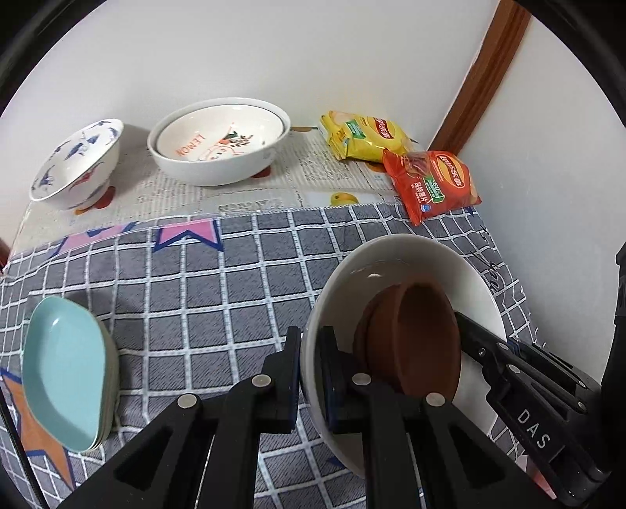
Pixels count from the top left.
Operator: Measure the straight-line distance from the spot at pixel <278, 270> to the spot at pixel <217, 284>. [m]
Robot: 0.063 m
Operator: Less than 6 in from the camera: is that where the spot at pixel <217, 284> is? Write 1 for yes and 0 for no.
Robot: 0
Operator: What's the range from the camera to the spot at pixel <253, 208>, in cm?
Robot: 27.0 cm
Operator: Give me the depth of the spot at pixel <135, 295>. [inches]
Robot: 7.9 in
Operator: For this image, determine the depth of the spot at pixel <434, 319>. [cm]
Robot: 12.3 cm
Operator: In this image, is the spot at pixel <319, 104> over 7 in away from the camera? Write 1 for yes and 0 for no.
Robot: 1
